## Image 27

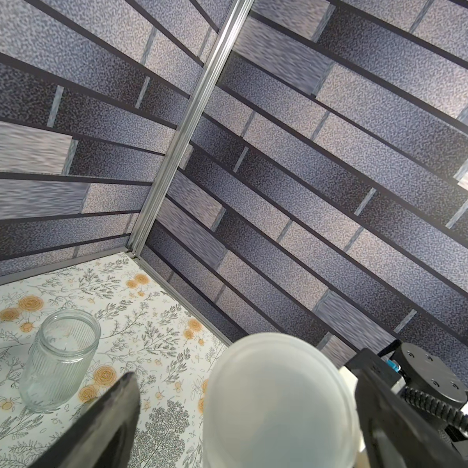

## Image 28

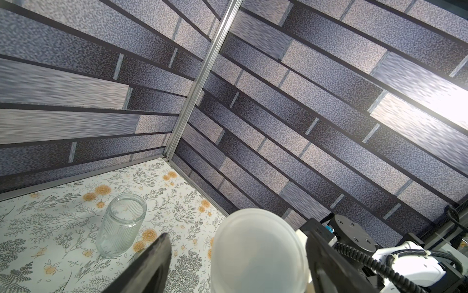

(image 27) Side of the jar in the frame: left.
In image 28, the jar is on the left.
